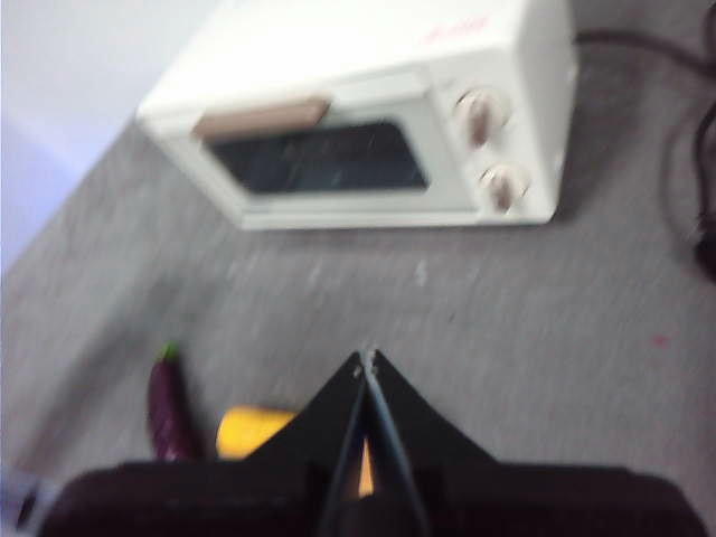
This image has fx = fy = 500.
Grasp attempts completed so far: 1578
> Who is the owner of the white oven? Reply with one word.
Unknown
> Project the fingertip-to-spot located at <252, 431> vector onto the approach axis: how long is it? Measure in inches. Round it. Don't use digits.
nine inches
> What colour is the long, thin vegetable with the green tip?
It is dark purple.
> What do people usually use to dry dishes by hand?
A dish towel
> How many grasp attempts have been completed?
1578 grasp attempts have been completed.
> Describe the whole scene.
A white toaster oven with two knobs on its front sits on a grey surface. Nearer the camera are a dark purple vegetable with a green tip and a yellow object partly hidden by the gripper. A dark cable runs along the right side, and the picture is blurry.
